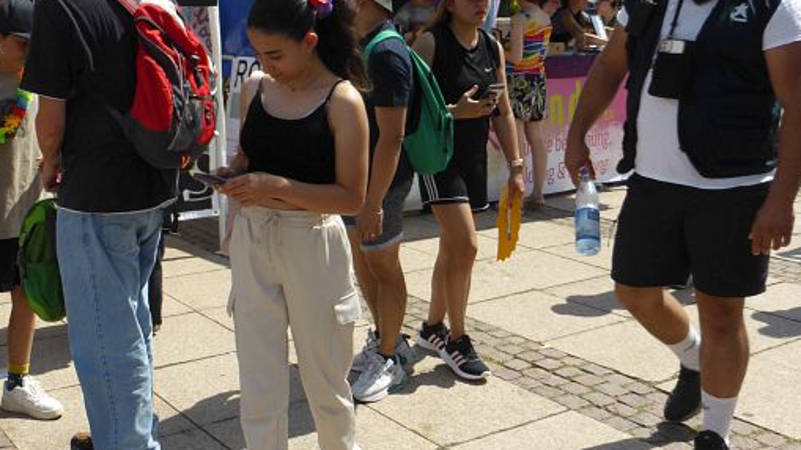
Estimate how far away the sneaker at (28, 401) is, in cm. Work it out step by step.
Edges: (2, 392), (64, 409)
Real size across the view ≈ 23.6 cm
Size in the image = √((64 − 2)² + (409 − 392)²) = 64 px
Focal length ≈ 1000 px
Distance from the camera = focal length × real size ÷ size in the image = 1000 × 23.6 ÷ 64 = 368.8 cm
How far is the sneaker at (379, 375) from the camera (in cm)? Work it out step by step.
Edges: (355, 378), (405, 378)
Real size across the view ≈ 19.0 cm
Size in the image = 405 − 355 = 50 px
Distance from the camera = focal length × real size ÷ size in the image = 1000 × 19.0 ÷ 50 = 380.0 cm
